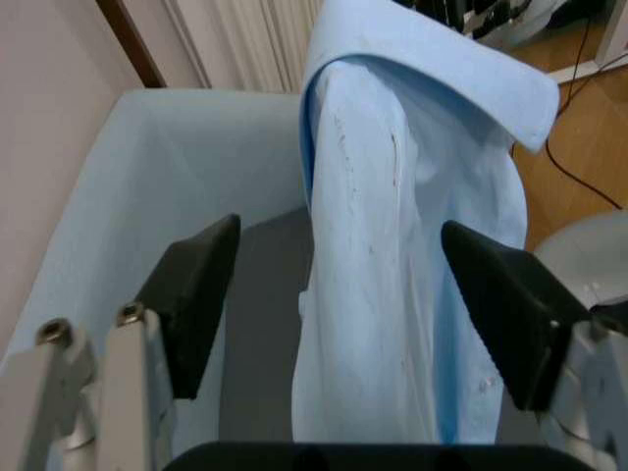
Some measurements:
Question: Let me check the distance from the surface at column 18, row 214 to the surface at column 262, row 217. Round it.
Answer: About 0.50 metres.

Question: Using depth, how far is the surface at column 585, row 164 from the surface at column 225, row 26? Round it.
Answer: About 1.34 metres.

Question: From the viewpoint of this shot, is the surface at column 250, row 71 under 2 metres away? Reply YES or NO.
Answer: YES.

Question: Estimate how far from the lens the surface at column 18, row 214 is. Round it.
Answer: About 0.48 metres.

